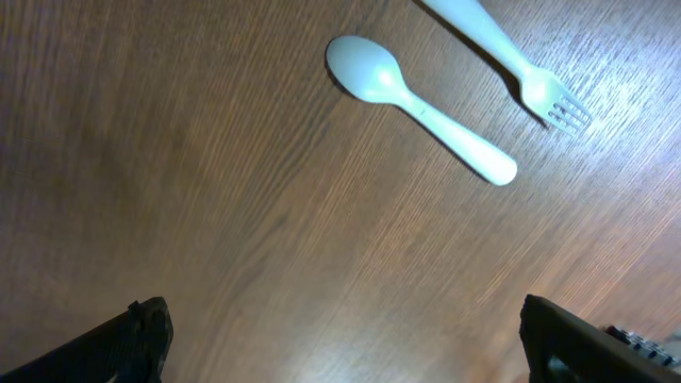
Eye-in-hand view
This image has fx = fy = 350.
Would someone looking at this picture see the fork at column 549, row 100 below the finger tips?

No

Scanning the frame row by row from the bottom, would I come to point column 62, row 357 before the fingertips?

Yes

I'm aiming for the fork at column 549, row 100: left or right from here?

Right

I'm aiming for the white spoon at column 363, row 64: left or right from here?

Right

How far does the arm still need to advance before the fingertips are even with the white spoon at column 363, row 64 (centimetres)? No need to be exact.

16 centimetres

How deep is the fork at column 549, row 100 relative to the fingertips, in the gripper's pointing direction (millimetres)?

165 millimetres

